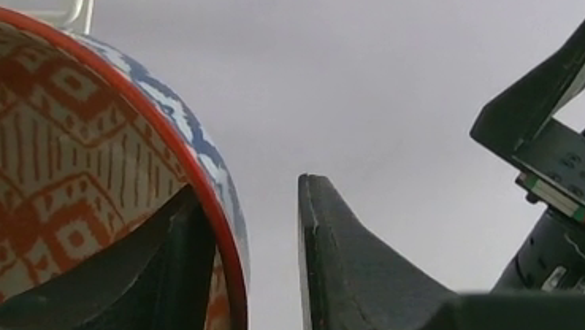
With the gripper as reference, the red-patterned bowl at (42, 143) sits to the left.
